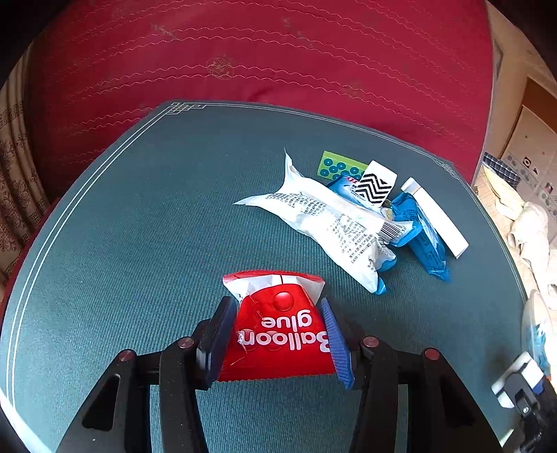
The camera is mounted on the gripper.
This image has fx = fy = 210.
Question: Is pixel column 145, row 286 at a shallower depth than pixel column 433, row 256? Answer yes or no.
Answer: Yes.

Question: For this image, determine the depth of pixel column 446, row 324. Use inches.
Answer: 6.0 inches.

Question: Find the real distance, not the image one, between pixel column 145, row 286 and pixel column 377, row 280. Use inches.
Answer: 6.5 inches.

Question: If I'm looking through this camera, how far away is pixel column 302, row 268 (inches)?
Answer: 6.5 inches.

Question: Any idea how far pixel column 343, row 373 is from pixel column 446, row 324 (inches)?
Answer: 6.3 inches.

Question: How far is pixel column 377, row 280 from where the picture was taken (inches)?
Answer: 5.4 inches.

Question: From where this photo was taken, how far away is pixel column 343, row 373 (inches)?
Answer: 2.8 inches.

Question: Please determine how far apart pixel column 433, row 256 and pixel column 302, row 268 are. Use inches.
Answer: 4.9 inches.

